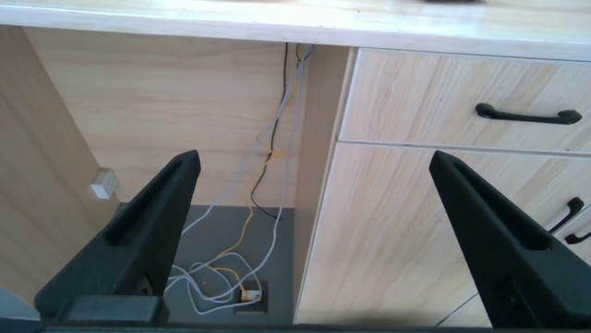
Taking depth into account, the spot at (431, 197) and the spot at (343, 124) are 0.196 meters apart.
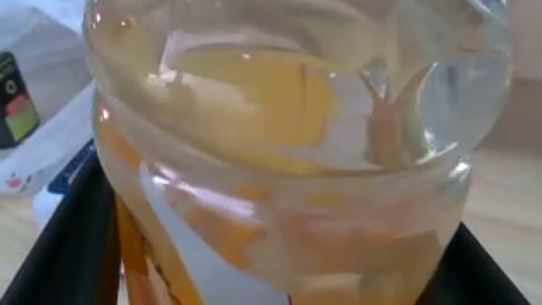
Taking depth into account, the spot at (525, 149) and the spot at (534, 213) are 0.073 meters apart.
